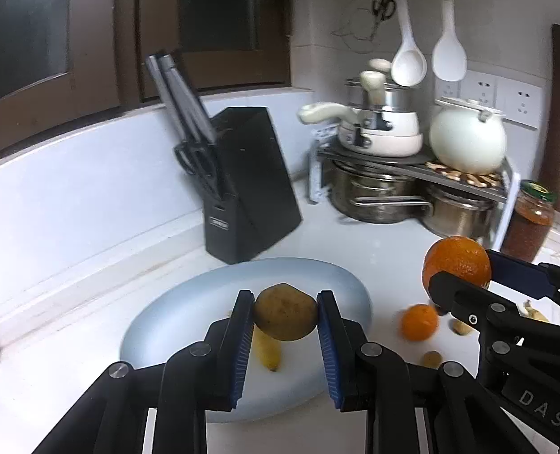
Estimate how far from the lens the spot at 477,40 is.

0.365 m

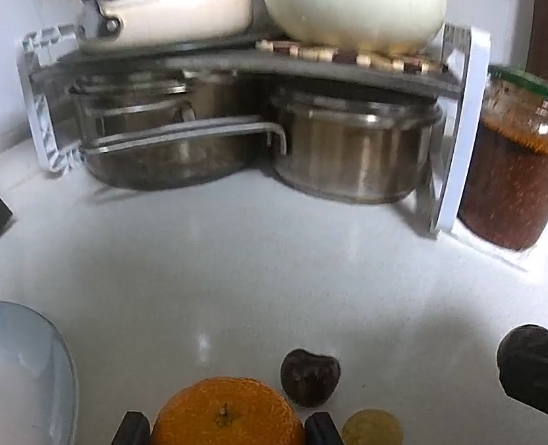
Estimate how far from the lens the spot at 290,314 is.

0.238 m

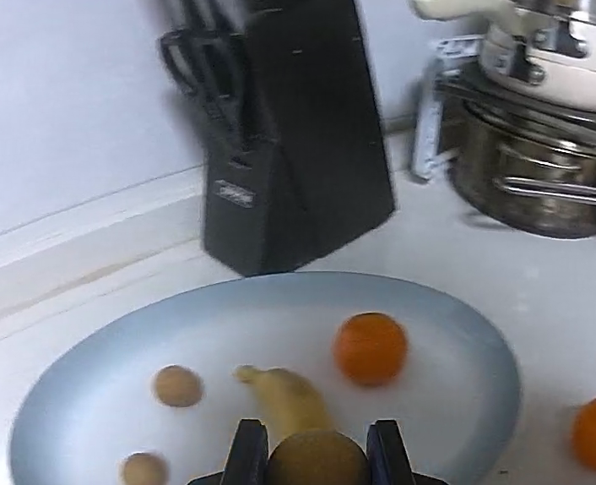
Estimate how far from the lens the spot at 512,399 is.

0.279 m

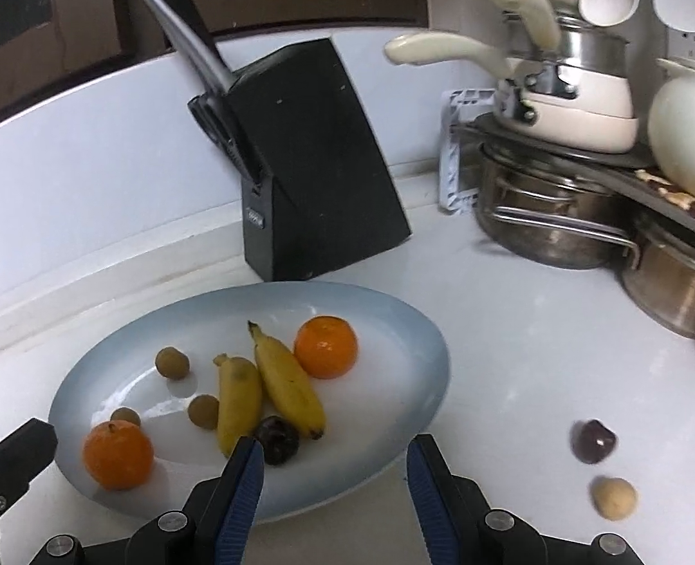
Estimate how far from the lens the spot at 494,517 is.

0.070 m

